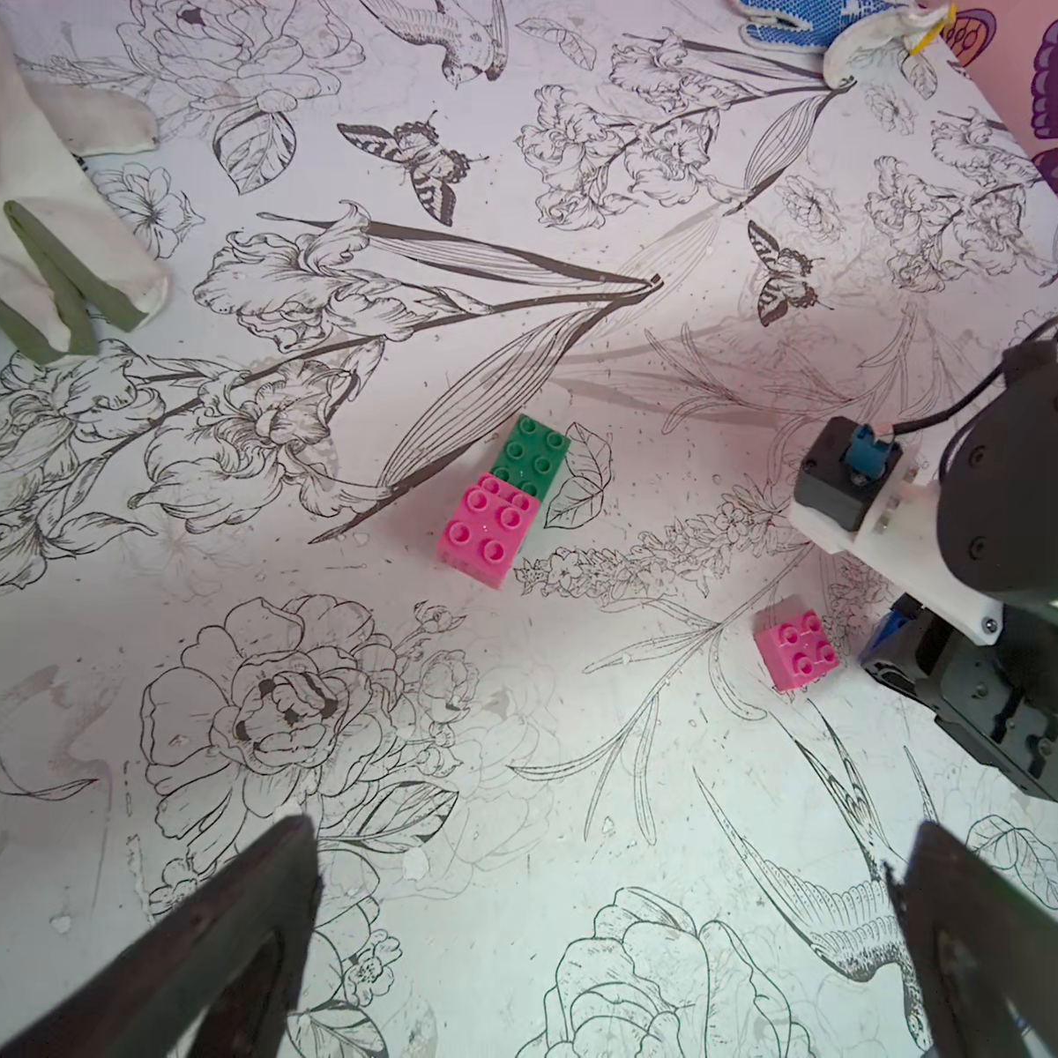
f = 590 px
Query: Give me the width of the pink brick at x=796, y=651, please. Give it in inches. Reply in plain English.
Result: Best guess: 1.4 inches.
